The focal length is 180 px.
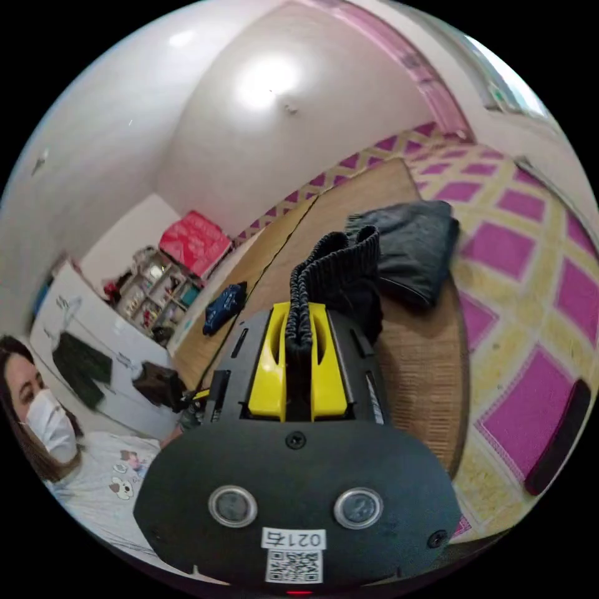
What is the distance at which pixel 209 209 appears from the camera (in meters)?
2.692

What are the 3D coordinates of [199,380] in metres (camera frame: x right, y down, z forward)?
(-0.537, 0.400, 0.799)

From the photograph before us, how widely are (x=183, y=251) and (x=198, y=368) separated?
261.4cm

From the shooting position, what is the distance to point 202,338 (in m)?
1.175

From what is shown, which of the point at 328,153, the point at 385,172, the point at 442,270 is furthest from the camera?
the point at 328,153

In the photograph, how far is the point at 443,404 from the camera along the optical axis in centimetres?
20.7

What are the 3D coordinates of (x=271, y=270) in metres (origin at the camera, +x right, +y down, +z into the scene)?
(-0.194, -0.226, 1.134)

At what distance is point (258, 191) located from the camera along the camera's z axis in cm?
220.3

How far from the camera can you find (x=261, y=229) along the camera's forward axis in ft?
9.075

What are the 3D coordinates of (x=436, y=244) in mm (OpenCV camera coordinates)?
(323, -145, 335)

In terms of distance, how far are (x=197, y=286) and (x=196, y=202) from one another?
1.599m

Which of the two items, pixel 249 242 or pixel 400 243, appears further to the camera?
pixel 249 242

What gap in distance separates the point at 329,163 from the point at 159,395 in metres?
3.867

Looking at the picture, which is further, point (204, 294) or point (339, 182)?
point (204, 294)

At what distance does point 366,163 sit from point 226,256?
2.885 meters

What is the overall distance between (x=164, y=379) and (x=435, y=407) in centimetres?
307.6

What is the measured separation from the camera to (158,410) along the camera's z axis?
6.356 feet

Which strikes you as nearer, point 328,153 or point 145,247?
point 328,153

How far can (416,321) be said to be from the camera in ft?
1.097

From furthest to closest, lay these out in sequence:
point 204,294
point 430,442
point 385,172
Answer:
1. point 204,294
2. point 385,172
3. point 430,442

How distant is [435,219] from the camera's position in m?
0.361

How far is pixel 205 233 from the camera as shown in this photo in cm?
285.0

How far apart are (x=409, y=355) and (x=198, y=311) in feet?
7.358
